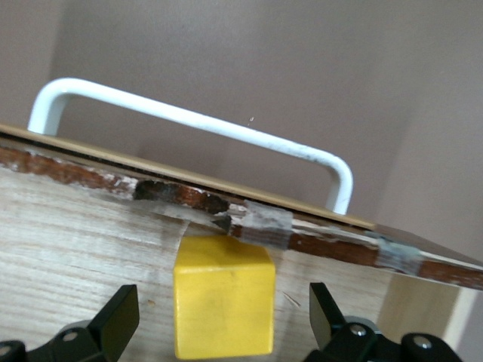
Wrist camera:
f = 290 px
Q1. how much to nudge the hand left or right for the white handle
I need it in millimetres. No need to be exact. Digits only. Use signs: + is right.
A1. -75

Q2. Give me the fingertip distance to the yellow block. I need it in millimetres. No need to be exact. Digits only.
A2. 44

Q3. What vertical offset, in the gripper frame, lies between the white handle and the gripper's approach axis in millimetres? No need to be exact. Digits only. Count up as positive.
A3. 102

